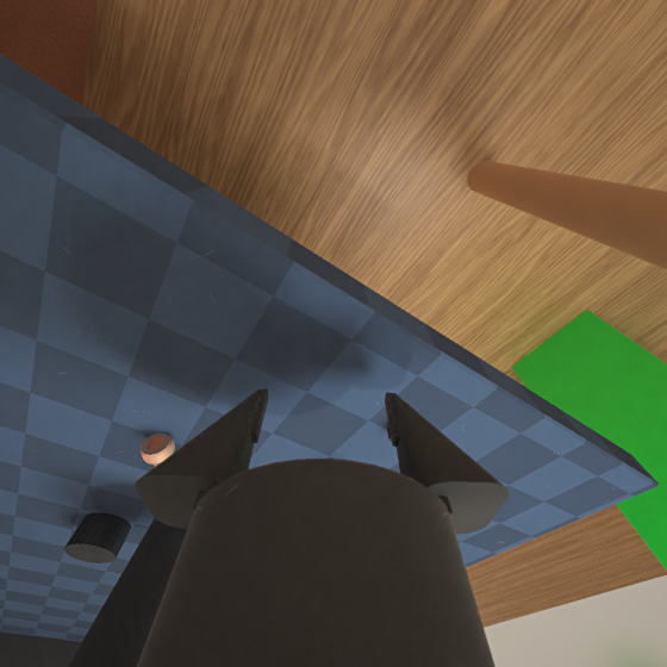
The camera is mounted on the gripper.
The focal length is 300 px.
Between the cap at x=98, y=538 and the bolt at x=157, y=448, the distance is 0.137 m.
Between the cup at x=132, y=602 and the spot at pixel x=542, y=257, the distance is 1.355 m.
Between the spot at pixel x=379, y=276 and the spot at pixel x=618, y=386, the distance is 0.893 m.
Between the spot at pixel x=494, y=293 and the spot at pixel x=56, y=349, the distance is 1.300 m.
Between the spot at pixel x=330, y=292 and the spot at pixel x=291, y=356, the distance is 0.044 m.
